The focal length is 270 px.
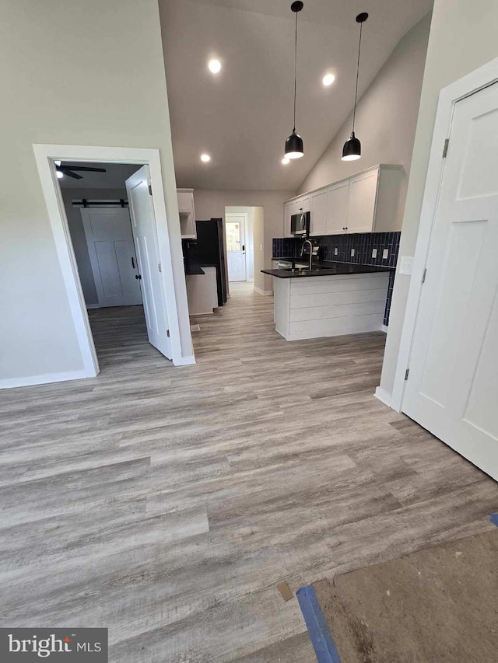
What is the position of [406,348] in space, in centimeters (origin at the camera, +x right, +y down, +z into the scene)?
(121, 13, 204)

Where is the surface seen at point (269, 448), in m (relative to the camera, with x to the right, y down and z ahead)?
(0.14, 0.80, 1.81)

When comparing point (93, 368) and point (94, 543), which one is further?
point (93, 368)

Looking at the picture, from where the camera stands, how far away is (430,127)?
5.59ft

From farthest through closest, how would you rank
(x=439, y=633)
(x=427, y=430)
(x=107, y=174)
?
1. (x=107, y=174)
2. (x=427, y=430)
3. (x=439, y=633)

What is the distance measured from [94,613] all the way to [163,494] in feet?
1.73

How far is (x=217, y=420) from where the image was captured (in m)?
2.12

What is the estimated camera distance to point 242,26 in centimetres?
313

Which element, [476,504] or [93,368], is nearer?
[476,504]

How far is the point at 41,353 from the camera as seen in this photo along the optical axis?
273 centimetres

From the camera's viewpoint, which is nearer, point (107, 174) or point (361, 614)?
point (361, 614)

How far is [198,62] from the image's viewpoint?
3469mm

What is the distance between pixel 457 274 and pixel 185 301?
239cm

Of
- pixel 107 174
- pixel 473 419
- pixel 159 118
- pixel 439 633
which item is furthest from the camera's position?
pixel 107 174

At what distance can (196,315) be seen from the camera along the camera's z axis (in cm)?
527

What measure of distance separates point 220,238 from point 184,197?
188cm

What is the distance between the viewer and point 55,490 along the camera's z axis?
5.15ft

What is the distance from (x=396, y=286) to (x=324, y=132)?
161 inches

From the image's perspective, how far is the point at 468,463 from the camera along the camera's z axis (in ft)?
5.48

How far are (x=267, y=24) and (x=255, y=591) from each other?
16.8 ft

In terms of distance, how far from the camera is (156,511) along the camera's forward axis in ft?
4.65

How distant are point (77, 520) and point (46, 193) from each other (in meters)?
2.57

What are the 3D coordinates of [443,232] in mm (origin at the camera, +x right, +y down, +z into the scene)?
(1226, -626, 1673)
